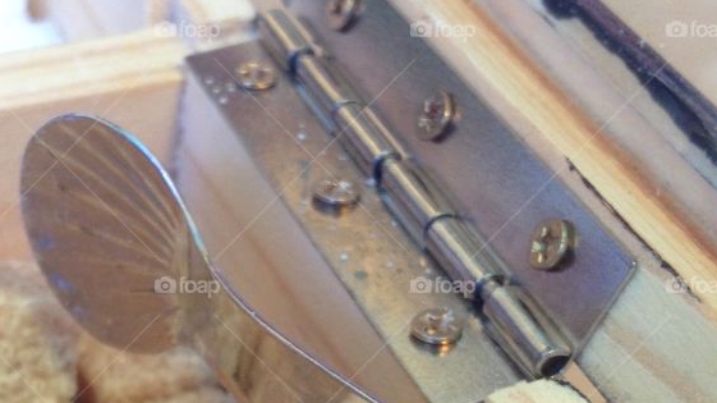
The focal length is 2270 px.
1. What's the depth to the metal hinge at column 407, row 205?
Approximately 193 millimeters.
